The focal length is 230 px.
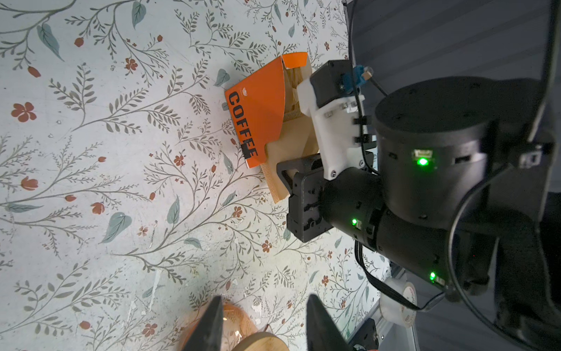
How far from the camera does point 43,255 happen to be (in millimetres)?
198

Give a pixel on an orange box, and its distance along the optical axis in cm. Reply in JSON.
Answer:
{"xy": [255, 117], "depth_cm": 30.9}

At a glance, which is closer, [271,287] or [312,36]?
[271,287]

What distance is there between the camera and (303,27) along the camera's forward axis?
471 mm

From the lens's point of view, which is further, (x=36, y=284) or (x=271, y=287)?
(x=271, y=287)

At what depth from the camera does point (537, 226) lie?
122mm

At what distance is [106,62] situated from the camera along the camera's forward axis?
0.790 ft

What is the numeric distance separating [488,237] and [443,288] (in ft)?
0.131

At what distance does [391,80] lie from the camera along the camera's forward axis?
0.622 metres

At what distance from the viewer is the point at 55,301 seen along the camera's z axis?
0.202 m

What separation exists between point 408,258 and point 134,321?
273mm

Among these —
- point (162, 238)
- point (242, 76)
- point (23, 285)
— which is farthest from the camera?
point (242, 76)

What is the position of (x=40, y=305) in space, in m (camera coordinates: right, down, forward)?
(-0.214, 0.108, 0.195)

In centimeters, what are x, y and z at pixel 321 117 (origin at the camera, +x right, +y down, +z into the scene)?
(3.6, -4.9, 21.4)

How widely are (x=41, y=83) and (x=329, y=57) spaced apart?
0.488 metres

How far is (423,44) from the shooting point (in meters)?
0.560

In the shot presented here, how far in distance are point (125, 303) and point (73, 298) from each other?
47 millimetres

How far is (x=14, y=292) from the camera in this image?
0.607 ft
